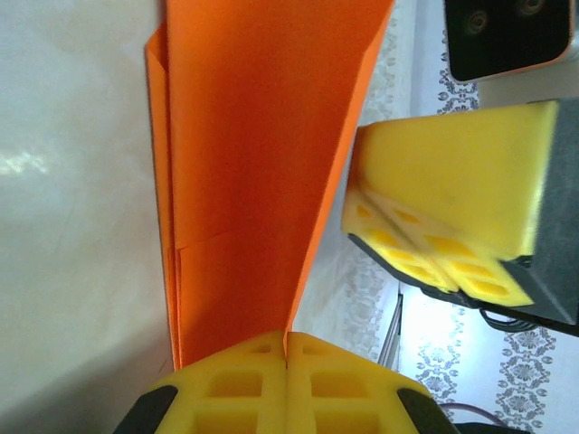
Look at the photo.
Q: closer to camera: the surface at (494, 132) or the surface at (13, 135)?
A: the surface at (13, 135)
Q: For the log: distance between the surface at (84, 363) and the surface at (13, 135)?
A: approximately 3.8 centimetres
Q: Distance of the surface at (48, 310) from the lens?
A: approximately 5.4 centimetres
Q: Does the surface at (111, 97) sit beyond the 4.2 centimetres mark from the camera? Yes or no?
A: yes
